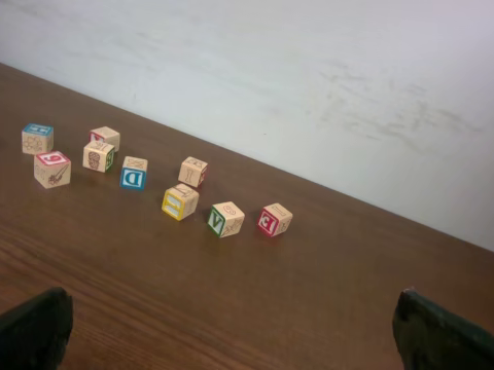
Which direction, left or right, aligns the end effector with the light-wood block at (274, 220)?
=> right
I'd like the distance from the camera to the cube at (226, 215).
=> 39.4 centimetres
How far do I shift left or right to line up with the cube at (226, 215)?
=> left: 0.8 centimetres
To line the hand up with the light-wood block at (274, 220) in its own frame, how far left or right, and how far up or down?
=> right: 5.2 centimetres / down: 14.7 centimetres
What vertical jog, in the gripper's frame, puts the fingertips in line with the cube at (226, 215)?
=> down: 12.6 centimetres
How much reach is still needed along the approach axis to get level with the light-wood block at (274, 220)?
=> 29.6 centimetres
